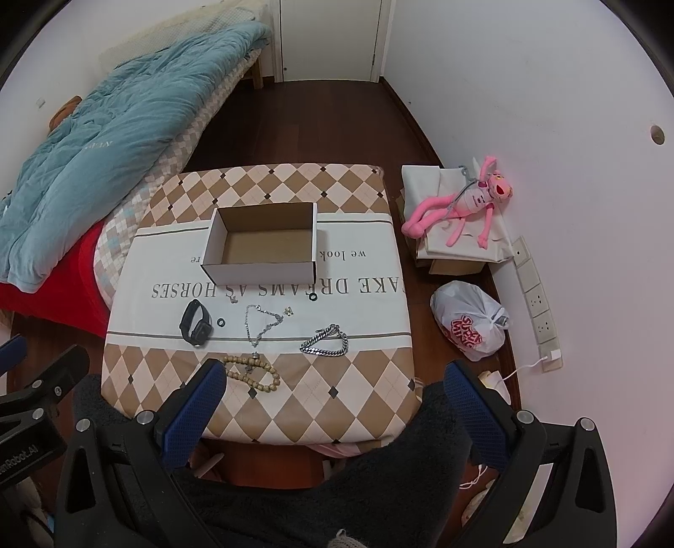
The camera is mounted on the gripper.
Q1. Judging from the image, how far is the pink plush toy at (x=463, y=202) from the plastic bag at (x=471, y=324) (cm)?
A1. 42.7

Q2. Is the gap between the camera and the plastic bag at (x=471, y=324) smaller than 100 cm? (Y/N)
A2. Y

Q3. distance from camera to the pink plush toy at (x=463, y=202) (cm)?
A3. 80.4

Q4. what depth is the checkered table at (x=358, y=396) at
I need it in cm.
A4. 35.8

